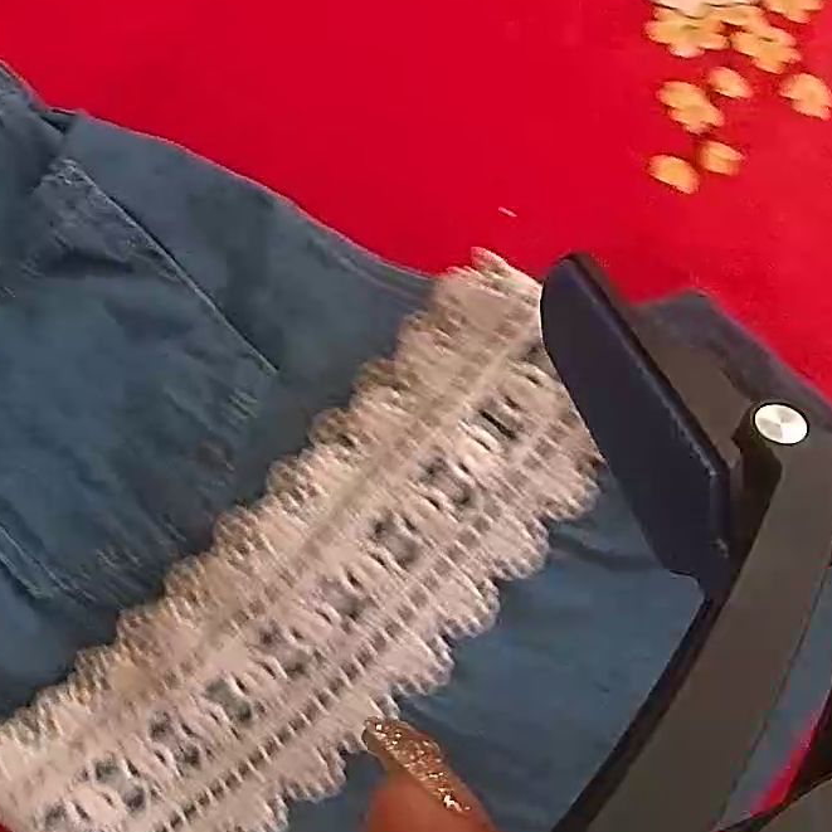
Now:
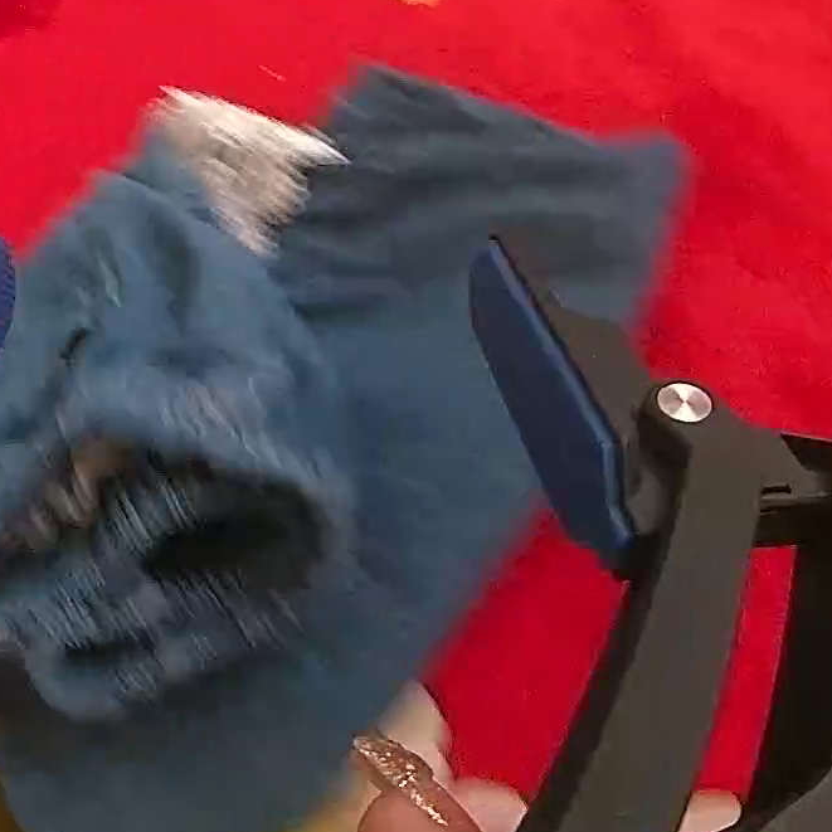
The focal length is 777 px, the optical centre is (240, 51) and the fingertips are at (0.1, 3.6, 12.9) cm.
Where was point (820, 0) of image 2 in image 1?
out of view
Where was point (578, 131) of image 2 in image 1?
[820, 393]
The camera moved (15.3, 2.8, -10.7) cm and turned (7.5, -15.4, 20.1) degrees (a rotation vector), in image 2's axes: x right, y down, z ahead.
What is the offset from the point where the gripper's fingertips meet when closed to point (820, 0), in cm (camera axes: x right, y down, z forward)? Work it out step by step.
Match in image 1: out of view, so can't triangulate
Depth ~ 18.0 cm
Right of the camera ~ 17.0 cm
Down from the camera ~ -1.5 cm
From the fingertips = (right, down, depth) - fingertips = (17.0, -1.5, 18.0) - (0.1, 3.6, 12.9) = (16.9, -5.1, 5.1) cm
If I closed now, would that point be between the fingertips? no
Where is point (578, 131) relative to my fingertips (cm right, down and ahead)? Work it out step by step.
Match in image 1: (820, 393)
Lens distortion: too large to triangulate
Depth ~ 19.8 cm
Right of the camera ~ 9.3 cm
Down from the camera ~ 2.2 cm
From the fingertips = (right, down, depth) - fingertips = (9.3, 2.2, 19.8) - (0.1, 3.6, 12.9) = (9.2, -1.4, 6.9) cm
If I closed now, would that point be between the fingertips? no
